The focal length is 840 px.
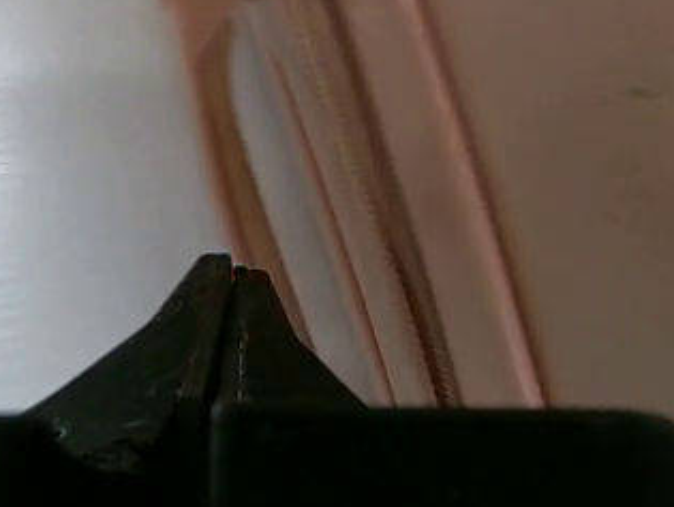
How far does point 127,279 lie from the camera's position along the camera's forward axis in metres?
0.25

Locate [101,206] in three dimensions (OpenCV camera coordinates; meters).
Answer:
(-0.069, -0.014, 0.243)

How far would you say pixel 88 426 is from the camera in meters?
0.07

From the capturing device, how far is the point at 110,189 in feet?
0.80

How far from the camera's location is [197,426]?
3.09 inches

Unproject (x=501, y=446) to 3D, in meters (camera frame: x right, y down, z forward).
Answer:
(0.006, 0.008, 0.034)

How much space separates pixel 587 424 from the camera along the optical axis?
35 mm

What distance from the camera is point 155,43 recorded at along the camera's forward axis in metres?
0.24

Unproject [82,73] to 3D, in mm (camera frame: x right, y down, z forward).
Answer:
(-73, -51, 232)

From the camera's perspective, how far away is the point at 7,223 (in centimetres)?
23.5

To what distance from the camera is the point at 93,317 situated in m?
0.25

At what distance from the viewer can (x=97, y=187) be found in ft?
0.79
